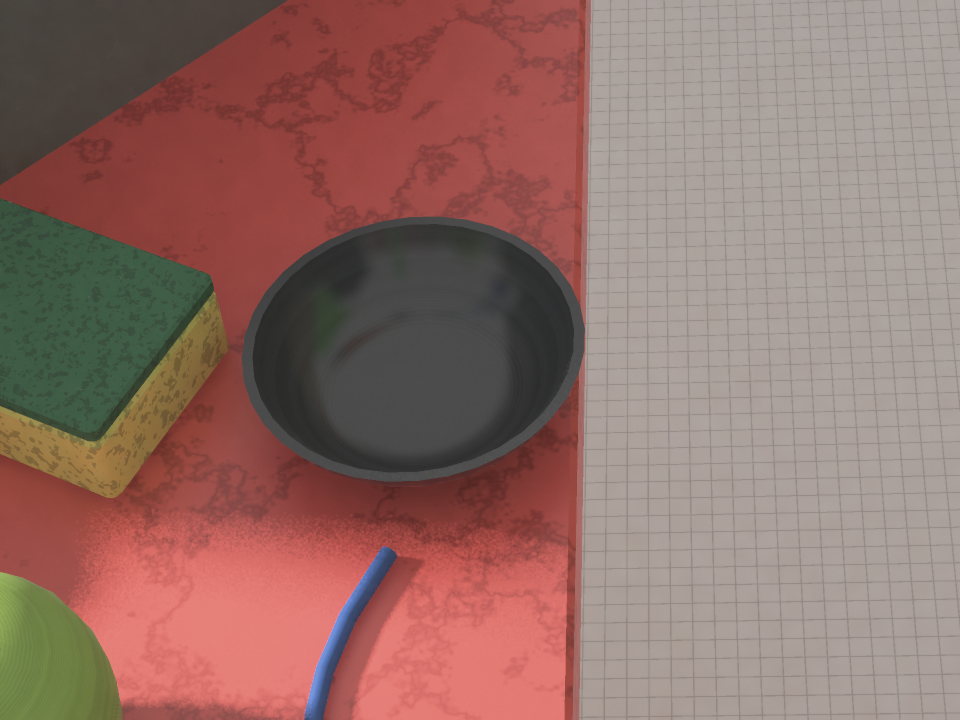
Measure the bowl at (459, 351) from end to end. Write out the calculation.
True size ≈ 9.4 cm
Edge pixels: (243, 351), (583, 351)
Size in the image = 583 - 243 = 340 px
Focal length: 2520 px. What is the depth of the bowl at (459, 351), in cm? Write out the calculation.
Distance from the camera = focal length × true size / size in the image = 2520 × 9.4 / 340 = 69.7 cm
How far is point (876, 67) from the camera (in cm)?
183.8
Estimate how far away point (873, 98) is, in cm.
181.9
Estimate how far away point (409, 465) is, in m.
0.69
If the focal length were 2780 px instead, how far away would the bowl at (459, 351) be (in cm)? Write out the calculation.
Distance from the camera = focal length × true size / size in the image = 2780 × 9.4 / 340 = 76.9 cm
